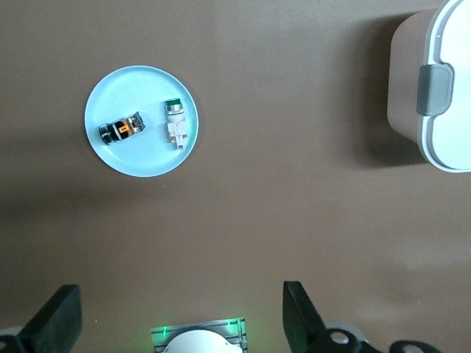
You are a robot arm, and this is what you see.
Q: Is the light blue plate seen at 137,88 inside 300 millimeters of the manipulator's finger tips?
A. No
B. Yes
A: A
